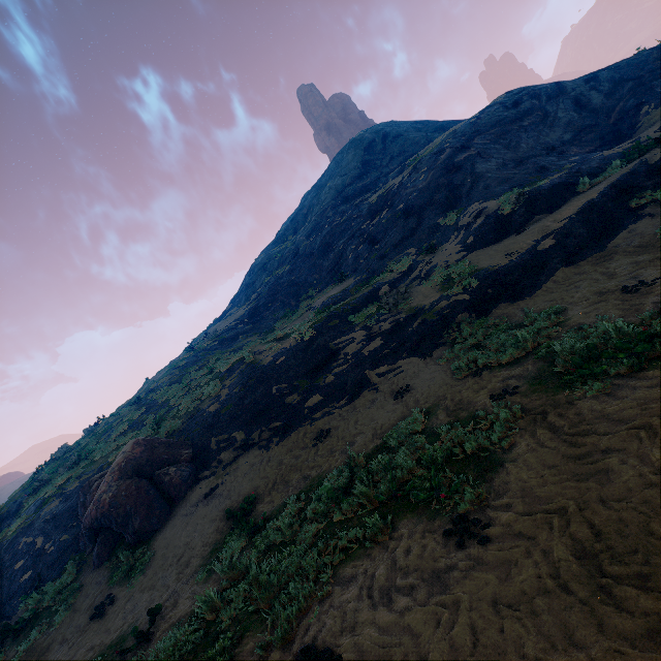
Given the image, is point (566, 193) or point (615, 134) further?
point (615, 134)

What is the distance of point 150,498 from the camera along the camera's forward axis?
1082cm

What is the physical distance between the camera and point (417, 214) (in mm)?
19781

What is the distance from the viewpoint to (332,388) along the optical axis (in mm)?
11883

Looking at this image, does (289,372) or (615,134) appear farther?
(615,134)

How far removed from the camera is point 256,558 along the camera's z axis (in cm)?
613

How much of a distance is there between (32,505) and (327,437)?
672 inches

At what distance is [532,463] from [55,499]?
790 inches

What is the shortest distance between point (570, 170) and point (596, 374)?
14.0 metres

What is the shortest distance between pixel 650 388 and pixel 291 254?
31349mm

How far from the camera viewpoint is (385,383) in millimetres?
10609

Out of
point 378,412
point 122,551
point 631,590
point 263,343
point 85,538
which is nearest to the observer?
point 631,590

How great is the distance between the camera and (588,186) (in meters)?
12.9

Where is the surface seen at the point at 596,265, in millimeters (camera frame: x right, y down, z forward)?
(7336, -1781, 9117)

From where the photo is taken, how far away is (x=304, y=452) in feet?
31.4

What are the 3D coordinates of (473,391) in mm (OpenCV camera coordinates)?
(3085, 1326, 7129)

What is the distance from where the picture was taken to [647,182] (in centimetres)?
1070

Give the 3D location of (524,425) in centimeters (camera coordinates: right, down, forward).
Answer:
(289, 141, 493)

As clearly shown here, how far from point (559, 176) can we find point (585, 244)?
6547 mm

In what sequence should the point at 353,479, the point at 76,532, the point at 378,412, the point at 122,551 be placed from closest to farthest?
the point at 353,479 → the point at 378,412 → the point at 122,551 → the point at 76,532

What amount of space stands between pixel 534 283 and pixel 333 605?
10.0 meters

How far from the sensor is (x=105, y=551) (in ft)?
34.9

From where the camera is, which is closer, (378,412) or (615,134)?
(378,412)
